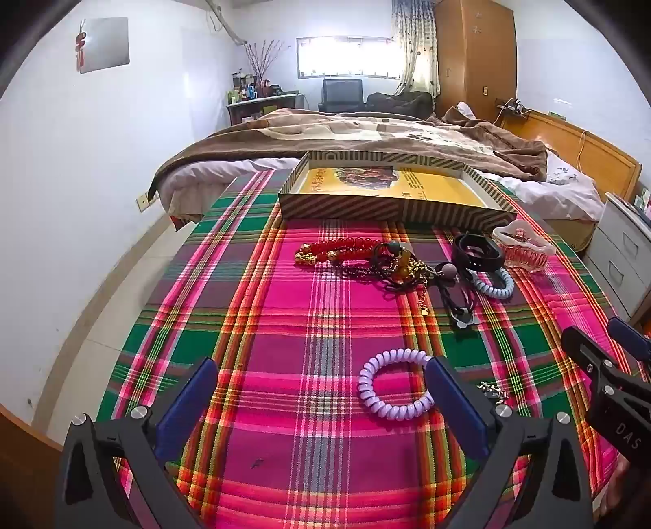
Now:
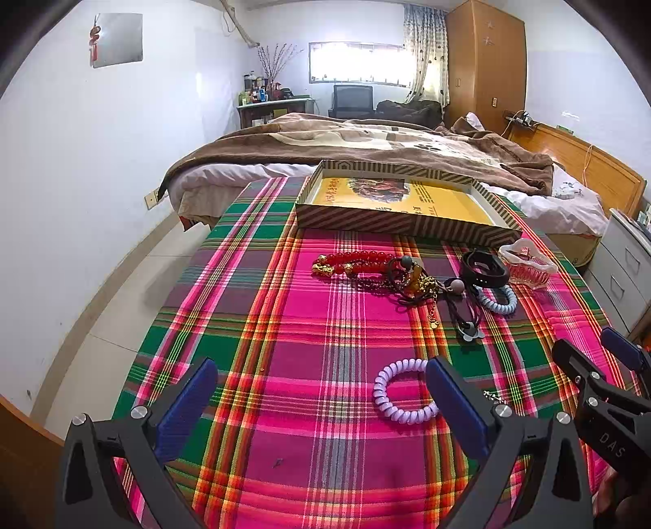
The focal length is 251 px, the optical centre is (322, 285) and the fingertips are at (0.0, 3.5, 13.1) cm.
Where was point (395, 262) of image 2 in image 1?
[382, 247]
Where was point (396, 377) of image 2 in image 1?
[383, 368]
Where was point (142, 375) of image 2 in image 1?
[124, 374]
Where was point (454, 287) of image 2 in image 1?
[446, 272]
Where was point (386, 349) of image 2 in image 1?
[372, 338]
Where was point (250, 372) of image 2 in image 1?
[229, 367]
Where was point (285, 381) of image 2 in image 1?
[265, 376]
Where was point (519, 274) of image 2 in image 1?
[515, 257]
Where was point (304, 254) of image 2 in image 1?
[288, 244]
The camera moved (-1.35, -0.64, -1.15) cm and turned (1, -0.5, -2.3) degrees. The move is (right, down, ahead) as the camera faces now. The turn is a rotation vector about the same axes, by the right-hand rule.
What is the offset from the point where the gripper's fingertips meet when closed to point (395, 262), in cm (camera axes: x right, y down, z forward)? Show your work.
Match in image 1: (382, 247)
Lens distortion: small
Corrected for the turn = (382, 247) rotated by (-1, 0.5, 2.3) degrees = (386, 254)
Shift in x = 386 - 395 = -9 px, too small to triangulate
Estimated depth ≈ 24.5 cm
Right of the camera ≈ 7.4 cm
Down from the camera ≈ -2.3 cm
Offset = (right, down, depth) - fingertips = (7.4, -2.3, 24.5) - (0.0, 3.5, 13.1) = (7.4, -5.8, 11.4) cm
Between the fingers? no
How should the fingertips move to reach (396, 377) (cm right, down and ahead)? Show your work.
Match in image 1: (383, 368)
Lens distortion: too large to triangulate
Estimated depth ≈ 16.9 cm
Right of the camera ≈ 5.4 cm
Down from the camera ≈ 6.7 cm
Offset = (right, down, depth) - fingertips = (5.4, 6.7, 16.9) - (0.0, 3.5, 13.1) = (5.4, 3.2, 3.8) cm
Between the fingers? no
